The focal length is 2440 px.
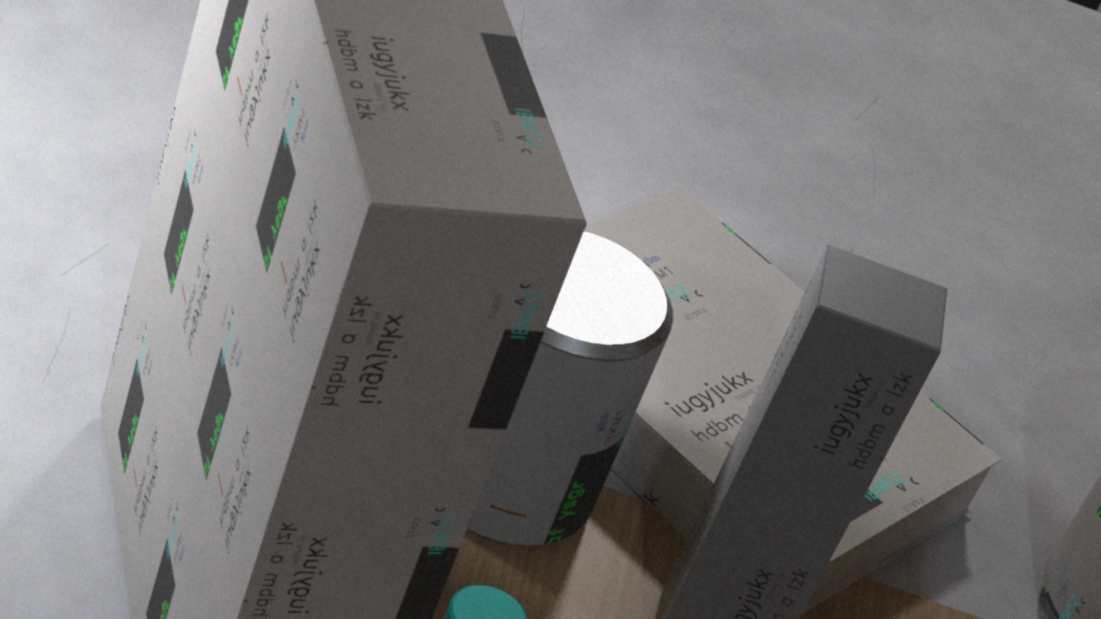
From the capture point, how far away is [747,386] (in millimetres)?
1034

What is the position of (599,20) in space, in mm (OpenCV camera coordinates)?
(26, -153, 1288)

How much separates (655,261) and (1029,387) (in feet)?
0.663

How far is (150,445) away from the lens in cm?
86.7

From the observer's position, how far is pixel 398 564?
0.741 metres

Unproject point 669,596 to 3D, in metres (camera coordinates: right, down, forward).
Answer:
(0.046, 0.111, 0.941)

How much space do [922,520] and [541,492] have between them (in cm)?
18.3

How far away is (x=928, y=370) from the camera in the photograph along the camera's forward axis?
83.5cm

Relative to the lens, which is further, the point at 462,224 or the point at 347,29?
the point at 347,29

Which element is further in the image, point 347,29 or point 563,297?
point 563,297

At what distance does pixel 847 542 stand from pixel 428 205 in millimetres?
382

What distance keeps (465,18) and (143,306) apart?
0.749 ft

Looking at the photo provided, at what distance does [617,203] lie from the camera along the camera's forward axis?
1167mm

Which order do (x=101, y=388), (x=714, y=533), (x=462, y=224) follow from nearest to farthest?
(x=462, y=224), (x=714, y=533), (x=101, y=388)

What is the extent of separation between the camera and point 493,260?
26.16 inches

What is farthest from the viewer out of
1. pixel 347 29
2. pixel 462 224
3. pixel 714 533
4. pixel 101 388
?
pixel 101 388

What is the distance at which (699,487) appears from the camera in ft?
3.232

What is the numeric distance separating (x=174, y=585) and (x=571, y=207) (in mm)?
237

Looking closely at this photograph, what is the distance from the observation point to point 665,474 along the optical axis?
0.996 meters

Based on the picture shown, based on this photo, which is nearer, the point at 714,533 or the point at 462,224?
the point at 462,224

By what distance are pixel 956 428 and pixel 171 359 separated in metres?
0.373

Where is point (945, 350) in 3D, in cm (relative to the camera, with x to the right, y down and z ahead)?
(18.7, 1.9, 115.6)

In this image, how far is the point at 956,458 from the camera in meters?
1.039
